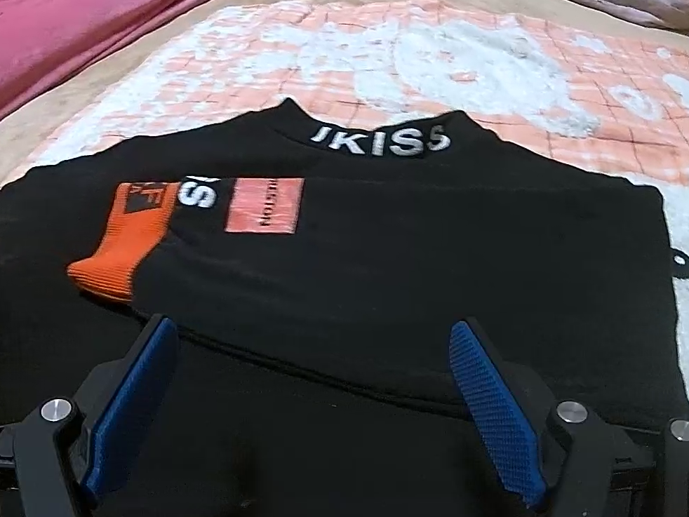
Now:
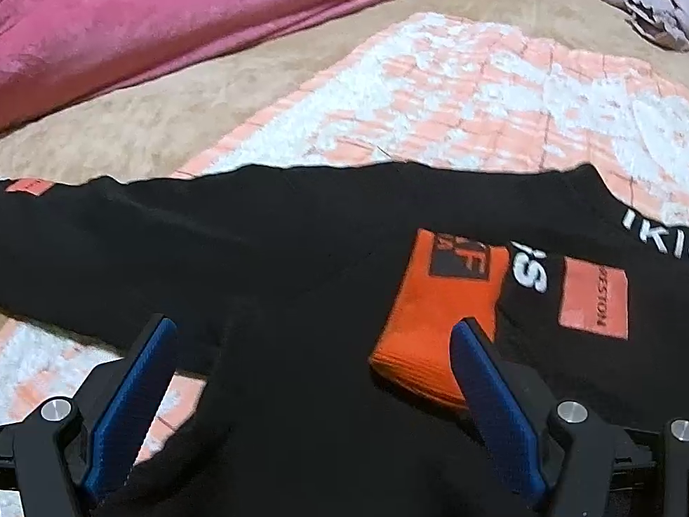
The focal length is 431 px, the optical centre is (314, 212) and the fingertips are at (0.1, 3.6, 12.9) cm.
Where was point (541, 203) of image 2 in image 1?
[229, 140]
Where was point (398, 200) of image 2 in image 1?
[118, 166]
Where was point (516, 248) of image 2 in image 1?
[188, 179]
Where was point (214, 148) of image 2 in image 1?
[23, 164]
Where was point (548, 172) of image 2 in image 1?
[245, 115]
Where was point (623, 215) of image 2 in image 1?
[315, 132]
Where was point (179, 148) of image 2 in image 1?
[2, 169]
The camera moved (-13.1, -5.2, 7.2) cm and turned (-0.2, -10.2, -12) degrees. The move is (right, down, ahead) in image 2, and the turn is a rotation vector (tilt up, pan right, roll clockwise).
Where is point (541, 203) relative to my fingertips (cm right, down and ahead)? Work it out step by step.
In image 1: (229, 140)
Lens distortion: too large to triangulate
Estimated depth ≈ 23.3 cm
Right of the camera ≈ 13.6 cm
Down from the camera ≈ -0.6 cm
From the fingertips = (right, down, depth) - fingertips = (13.6, -0.6, 23.3) - (0.1, 3.6, 12.9) = (13.5, -4.2, 10.4) cm
Between the fingers? no
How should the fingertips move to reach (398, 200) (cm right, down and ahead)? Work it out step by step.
In image 1: (118, 166)
Lens distortion: too large to triangulate
Estimated depth ≈ 24.8 cm
Right of the camera = (x - centre x) × depth / focal length = (398 - 314) × 24.8 / 431 = 4.8 cm
Down from the camera = (y - centre y) × depth / focal length = (200 - 212) × 24.8 / 431 = -0.7 cm
From the fingertips = (right, down, depth) - fingertips = (4.8, -0.7, 24.8) - (0.1, 3.6, 12.9) = (4.7, -4.3, 11.9) cm
Between the fingers? no
